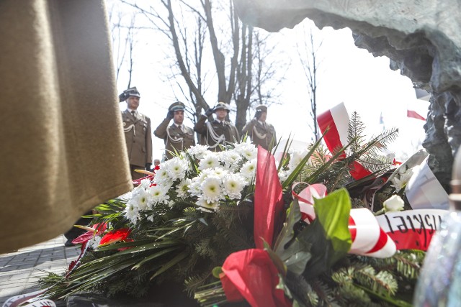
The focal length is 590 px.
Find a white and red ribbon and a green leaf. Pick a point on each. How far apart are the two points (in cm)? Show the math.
White and red ribbon: pixel (379, 226), depth ~ 132.9 cm
Green leaf: pixel (327, 233), depth ~ 125.1 cm
Offset across the image ~ 13.1 cm
Depth offset = 132.9 - 125.1 = 7.8 cm
Total distance = sqrt(offset across the image**2 + depth offset**2) = sqrt(13.1**2 + 7.8**2) = 15.2 cm
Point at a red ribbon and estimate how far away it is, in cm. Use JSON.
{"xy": [266, 199], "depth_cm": 143.4}
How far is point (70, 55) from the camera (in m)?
1.279
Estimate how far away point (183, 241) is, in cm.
167.8
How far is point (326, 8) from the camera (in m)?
1.465
